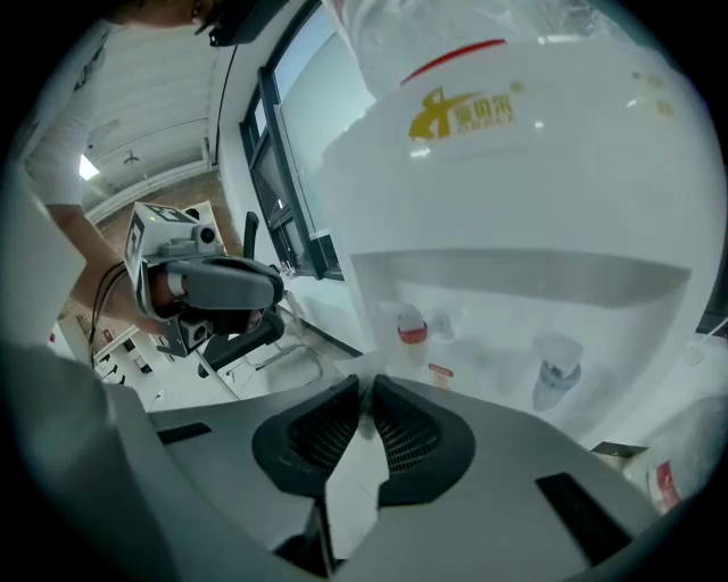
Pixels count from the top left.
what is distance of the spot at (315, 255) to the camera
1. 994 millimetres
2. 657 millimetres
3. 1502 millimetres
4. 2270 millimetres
3
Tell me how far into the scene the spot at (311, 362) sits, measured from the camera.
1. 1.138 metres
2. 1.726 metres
1
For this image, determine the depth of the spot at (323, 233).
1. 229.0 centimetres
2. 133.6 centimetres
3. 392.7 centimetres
2
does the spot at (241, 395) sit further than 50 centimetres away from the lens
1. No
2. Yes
2
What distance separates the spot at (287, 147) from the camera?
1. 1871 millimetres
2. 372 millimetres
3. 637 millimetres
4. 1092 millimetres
4
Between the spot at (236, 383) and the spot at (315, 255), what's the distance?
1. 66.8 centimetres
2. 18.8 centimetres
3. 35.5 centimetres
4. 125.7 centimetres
4
